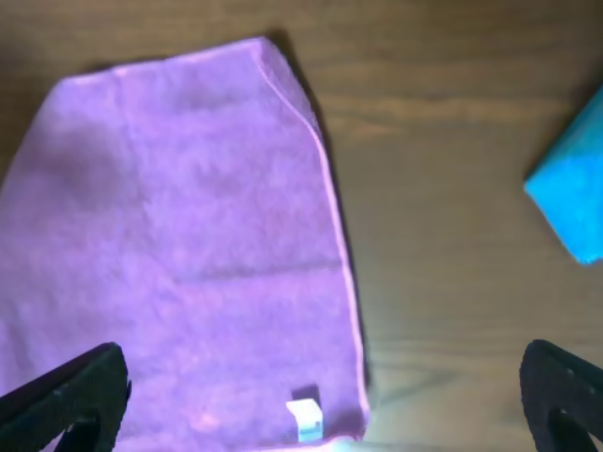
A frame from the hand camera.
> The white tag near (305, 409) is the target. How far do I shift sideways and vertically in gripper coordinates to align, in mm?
10 millimetres left, then 189 millimetres down
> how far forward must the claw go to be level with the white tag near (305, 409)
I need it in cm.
about 15.4 centimetres
